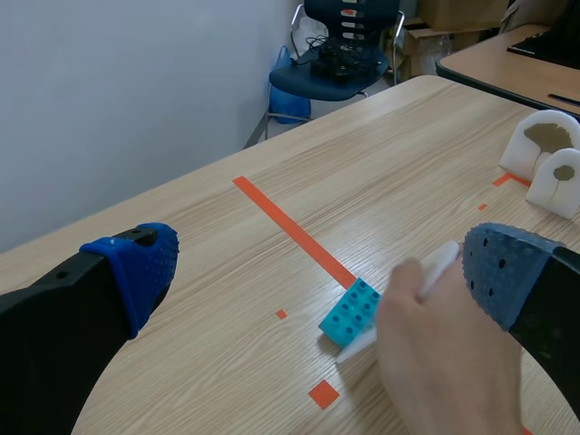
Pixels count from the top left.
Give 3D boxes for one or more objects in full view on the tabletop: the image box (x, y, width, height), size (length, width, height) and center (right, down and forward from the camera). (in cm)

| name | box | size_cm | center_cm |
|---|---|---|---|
| teal toy block | [319, 278, 62, 71] | [6.1, 3.4, 3.3] | [6.1, 9.8, 34.1] |

